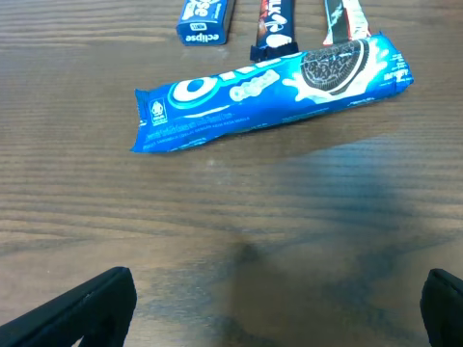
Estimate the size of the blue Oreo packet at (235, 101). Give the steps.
Physical span ≈ 17.0 cm
Edges: (140, 123), (405, 62)
Span in pixels = √((405 - 140)² + (123 - 62)²) = 272 px
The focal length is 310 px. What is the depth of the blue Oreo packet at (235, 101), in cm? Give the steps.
Depth = focal length × physical span / span in pixels = 310 × 17.0 / 272 = 19.4 cm
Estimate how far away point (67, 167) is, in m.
0.22
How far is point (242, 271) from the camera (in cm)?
17.9
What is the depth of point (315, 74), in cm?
19.3
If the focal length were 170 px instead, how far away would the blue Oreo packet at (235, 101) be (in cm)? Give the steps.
Depth = focal length × physical span / span in pixels = 170 × 17.0 / 272 = 10.6 cm
